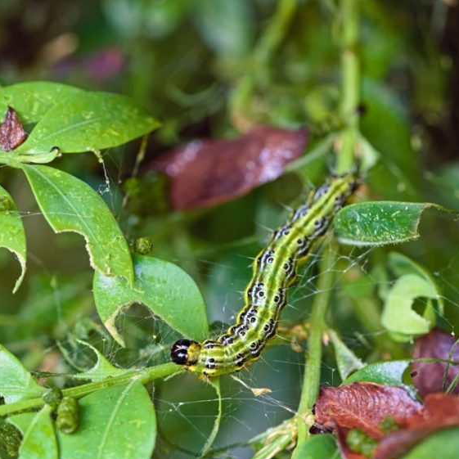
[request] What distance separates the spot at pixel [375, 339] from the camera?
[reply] I'd estimate 14.9 cm.
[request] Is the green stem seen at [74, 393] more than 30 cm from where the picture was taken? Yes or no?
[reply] No.
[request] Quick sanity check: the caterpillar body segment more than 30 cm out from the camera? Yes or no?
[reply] No.
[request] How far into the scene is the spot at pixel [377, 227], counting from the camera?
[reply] Close to 13.2 cm.
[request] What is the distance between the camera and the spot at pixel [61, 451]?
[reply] 11.3 cm or so.
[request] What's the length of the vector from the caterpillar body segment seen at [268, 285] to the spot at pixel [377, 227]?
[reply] It comes to 1.6 cm.
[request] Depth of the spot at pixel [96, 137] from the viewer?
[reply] Looks like 13.1 cm.
